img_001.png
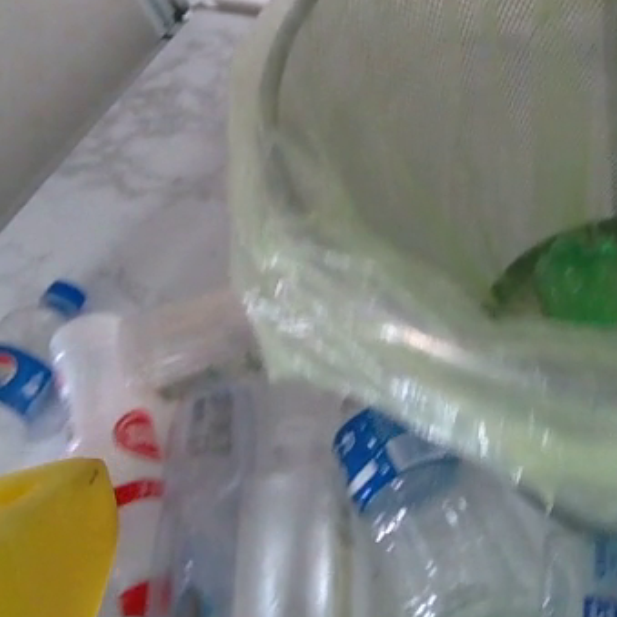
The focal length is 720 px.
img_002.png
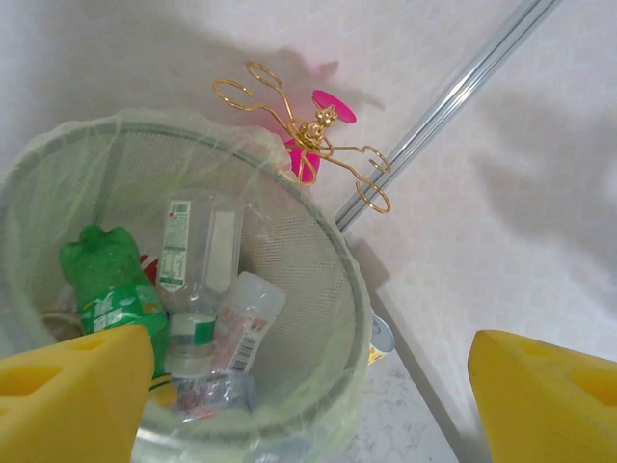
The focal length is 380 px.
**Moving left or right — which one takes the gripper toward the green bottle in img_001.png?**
right

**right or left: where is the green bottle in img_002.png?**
left

